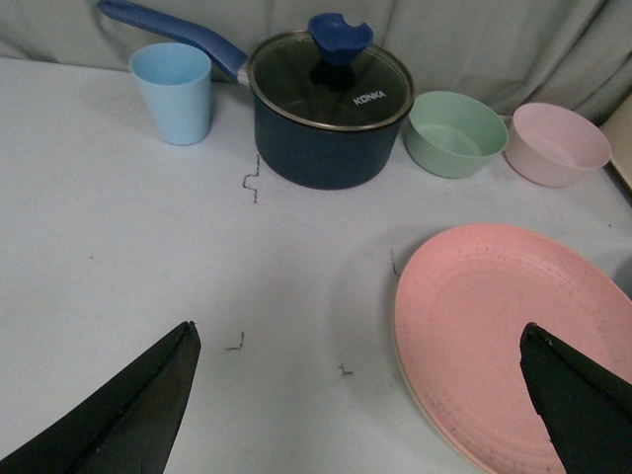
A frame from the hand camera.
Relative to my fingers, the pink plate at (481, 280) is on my right.
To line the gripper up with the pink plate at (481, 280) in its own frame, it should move 14.5 cm right and 14.4 cm down.
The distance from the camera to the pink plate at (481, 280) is 36.5 cm.
